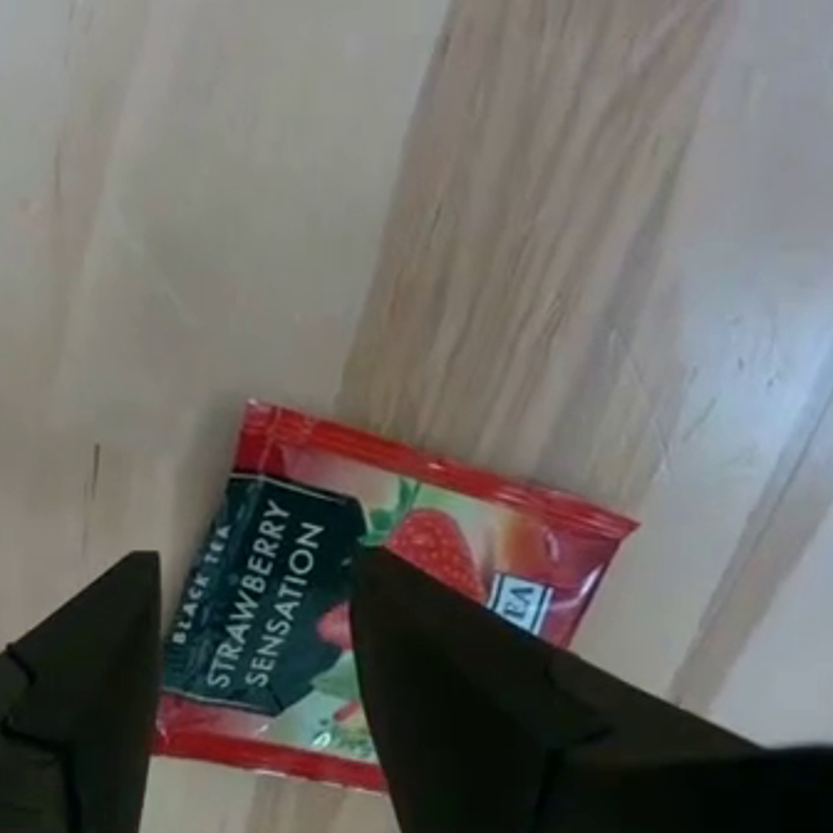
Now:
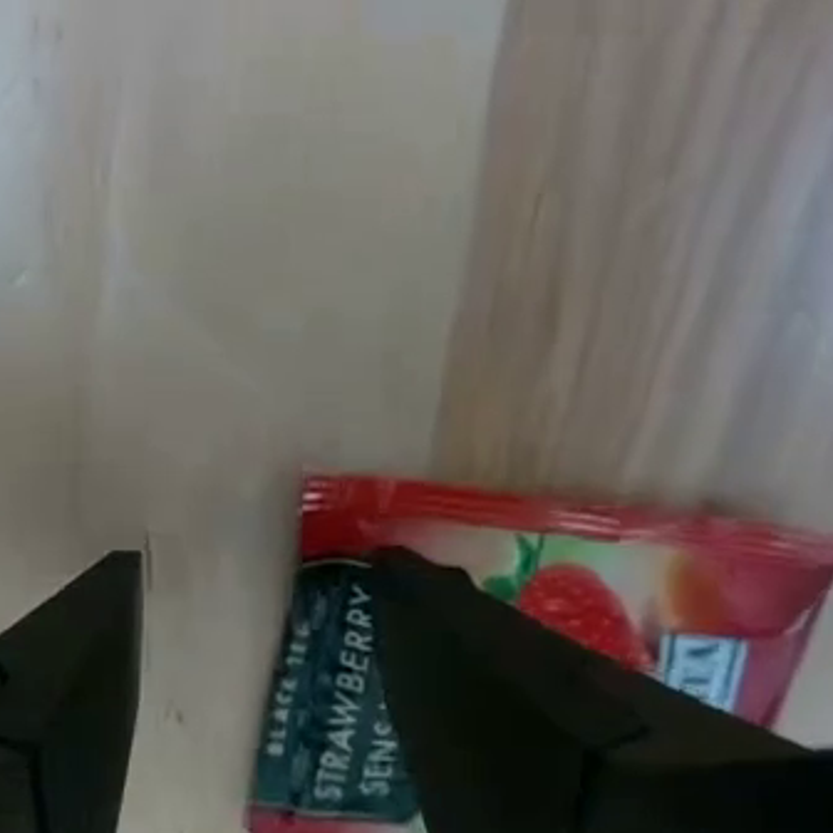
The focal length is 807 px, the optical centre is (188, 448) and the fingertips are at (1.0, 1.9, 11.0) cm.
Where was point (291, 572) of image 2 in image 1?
[221, 486]
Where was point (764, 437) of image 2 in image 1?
[584, 428]
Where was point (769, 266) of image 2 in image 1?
[597, 294]
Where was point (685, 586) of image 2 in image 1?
[516, 539]
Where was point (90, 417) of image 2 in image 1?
[67, 345]
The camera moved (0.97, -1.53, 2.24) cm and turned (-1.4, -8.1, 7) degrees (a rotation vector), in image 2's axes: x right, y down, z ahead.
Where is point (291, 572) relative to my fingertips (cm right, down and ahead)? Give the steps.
Same point in image 1: (221, 486)
Lens distortion: small
Corrected for the turn = (221, 486) rotated by (1.4, 8.1, -7) degrees = (340, 455)
Shift in y = 455 − 572 = -117 px
Pixels from centre = 455 − 448 = 7 px
Depth = (focal length × move down − pixels from centre × move ahead) / shift = (807 × (-1.53) − 7 × 2.24) / (-117) = (-1234.71 − 15.68) / (-117) = -1250.39 / (-117) = 10.7 cm
Right of the camera = (x − centre x) × depth / focal length = (291 − 188) × 10.7 / 807 = 1.4 cm
Down from the camera = (y − centre y) × depth / focal length = (572 − 448) × 10.7 / 807 = 1.6 cm
From the fingertips = (right, down, depth) − fingertips = (1.4, 1.6, 10.7) − (1.0, 1.9, 11.0) = (0.4, -0.3, -0.3) cm
Would the fingertips close on that exact spot? yes
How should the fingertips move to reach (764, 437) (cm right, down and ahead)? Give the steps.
Same point in image 1: (584, 428)
Lens distortion: small
Corrected for the turn = (584, 428) rotated by (1.4, 8.1, -7) degrees = (730, 346)
Shift in y = 346 − 437 = -91 px
Pixels from centre = 346 − 448 = -102 px
Depth = (focal length × move down − pixels from centre × move ahead) / shift = (807 × (-1.53) − (-102) × 2.24) / (-91) = (-1234.71 − (-228.48)) / (-91) = -1006.23 / (-91) = 11.1 cm
Right of the camera ≈ 8.1 cm
Down from the camera ≈ -0.2 cm
From the fingertips = (right, down, depth) − fingertips = (8.1, -0.2, 11.1) − (1.0, 1.9, 11.0) = (7.1, -2.1, 0.1) cm
Would the fingertips close on that exact spot? no
